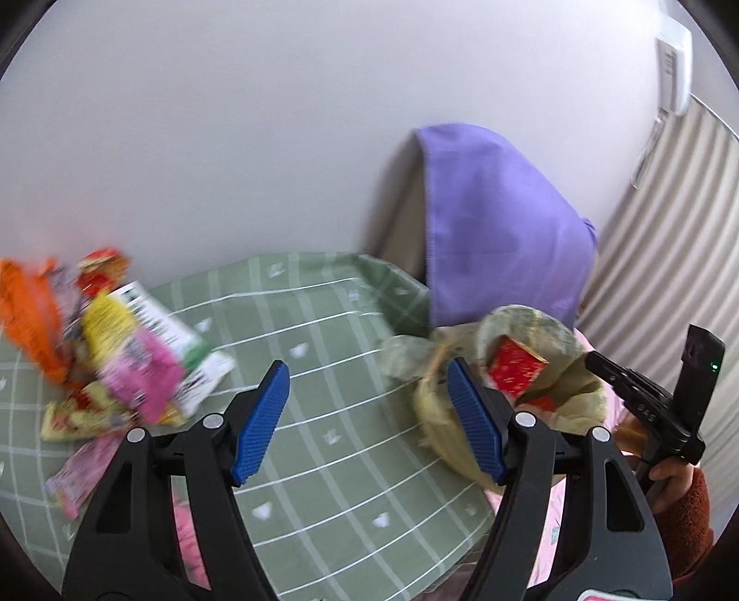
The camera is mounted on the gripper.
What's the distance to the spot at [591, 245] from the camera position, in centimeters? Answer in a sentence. From where the picture was taken, the spot at [591, 245] is about 83.8 centimeters away.
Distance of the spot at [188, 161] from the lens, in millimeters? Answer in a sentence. The distance from the camera to the spot at [188, 161] is 210 millimeters.
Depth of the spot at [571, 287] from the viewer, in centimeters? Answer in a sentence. In camera coordinates, the spot at [571, 287] has a depth of 70.6 centimeters.
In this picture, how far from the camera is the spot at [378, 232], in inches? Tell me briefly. The depth of the spot at [378, 232] is 16.2 inches.
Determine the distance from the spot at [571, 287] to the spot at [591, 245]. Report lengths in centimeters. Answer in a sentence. A straight line from the spot at [571, 287] to the spot at [591, 245] would be 33.1 centimeters long.
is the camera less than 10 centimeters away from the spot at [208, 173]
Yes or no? no
